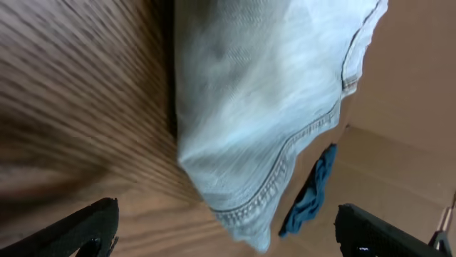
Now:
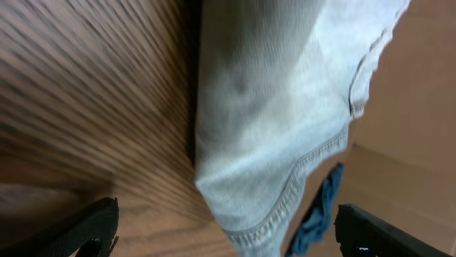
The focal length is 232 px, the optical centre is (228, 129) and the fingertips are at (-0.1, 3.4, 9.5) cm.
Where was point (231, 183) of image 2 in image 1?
[216, 160]
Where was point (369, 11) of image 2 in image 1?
out of view
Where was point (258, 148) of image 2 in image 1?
[243, 123]
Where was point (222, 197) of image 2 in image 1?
[208, 175]
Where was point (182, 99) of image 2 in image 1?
[160, 70]
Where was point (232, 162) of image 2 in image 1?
[217, 138]
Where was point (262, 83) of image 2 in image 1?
[243, 47]
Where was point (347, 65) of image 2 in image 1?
[339, 38]
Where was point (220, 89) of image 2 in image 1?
[197, 53]
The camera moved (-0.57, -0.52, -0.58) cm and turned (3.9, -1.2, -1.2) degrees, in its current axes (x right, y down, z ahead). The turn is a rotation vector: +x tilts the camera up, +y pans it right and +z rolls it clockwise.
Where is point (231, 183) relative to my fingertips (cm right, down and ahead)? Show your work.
Match in image 1: (216, 160)
Lens distortion: small
Without the rotation = (216, 160) rotated by (-3.9, 1.2, 1.2) degrees = (220, 176)
Shift in x = 220 − 231 = -11 px
Pixels from centre = 220 − 228 = -8 px
Depth = (focal length × move right − pixels from centre × move ahead) ÷ shift = (232 × (-0.57) − (-8) × (-0.58)) ÷ (-11) = (-132.24 − 4.64) ÷ (-11) = -136.88 ÷ (-11) = 12.4 cm
Right of the camera = (x − centre x) × depth ÷ focal length = (231 − 228) × 12.4 ÷ 232 = 0.2 cm
Down from the camera = (y − centre y) × depth ÷ focal length = (183 − 129) × 12.4 ÷ 232 = 2.9 cm
From the fingertips = (right, down, depth) − fingertips = (0.2, 2.9, 12.4) − (-0.1, 3.4, 9.5) = (0.3, -0.5, 2.9) cm
Between the fingers? no
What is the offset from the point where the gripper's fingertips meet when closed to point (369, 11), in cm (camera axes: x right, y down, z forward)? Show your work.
Match in image 1: out of view, so can't triangulate
Estimated depth ≈ 17.4 cm
Right of the camera = (x − centre x) × depth ÷ focal length = (369 − 228) × 17.4 ÷ 232 = 10.6 cm
Down from the camera = (y − centre y) × depth ÷ focal length = (11 − 129) × 17.4 ÷ 232 = -8.8 cm
From the fingertips = (right, down, depth) − fingertips = (10.6, -8.8, 17.4) − (-0.1, 3.4, 9.5) = (10.7, -12.2, 7.9) cm
Between the fingers? no
